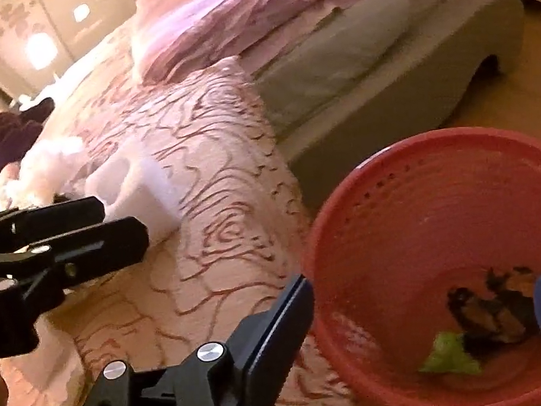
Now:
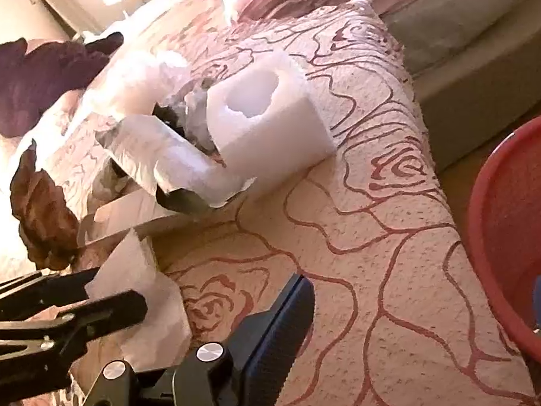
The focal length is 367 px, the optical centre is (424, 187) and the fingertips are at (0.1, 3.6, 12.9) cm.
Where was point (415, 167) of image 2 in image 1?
[234, 231]
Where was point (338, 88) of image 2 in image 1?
[189, 160]
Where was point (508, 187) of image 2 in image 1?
[354, 226]
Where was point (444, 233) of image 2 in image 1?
[252, 291]
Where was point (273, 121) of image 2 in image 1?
[121, 208]
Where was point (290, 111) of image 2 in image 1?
[133, 198]
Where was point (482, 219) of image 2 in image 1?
[317, 265]
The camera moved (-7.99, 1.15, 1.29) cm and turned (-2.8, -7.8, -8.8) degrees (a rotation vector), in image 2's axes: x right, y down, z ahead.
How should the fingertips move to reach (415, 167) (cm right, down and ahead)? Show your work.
Same point in image 1: (234, 231)
Lens distortion: too large to triangulate
Depth ~ 19.3 cm
Right of the camera = (x - centre x) * depth / focal length = (415 - 424) * 19.3 / 367 = -0.5 cm
Down from the camera = (y - centre y) * depth / focal length = (167 - 187) * 19.3 / 367 = -1.1 cm
Offset = (right, down, depth) - fingertips = (-0.5, -1.1, 19.3) - (0.1, 3.6, 12.9) = (-0.6, -4.7, 6.4) cm
Between the fingers? no
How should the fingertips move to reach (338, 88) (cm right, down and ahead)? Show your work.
Same point in image 1: (189, 160)
Lens distortion: too large to triangulate
Depth ~ 24.7 cm
Right of the camera ~ -6.1 cm
Down from the camera ~ -7.0 cm
Offset = (right, down, depth) - fingertips = (-6.1, -7.0, 24.7) - (0.1, 3.6, 12.9) = (-6.2, -10.6, 11.8) cm
Between the fingers? no
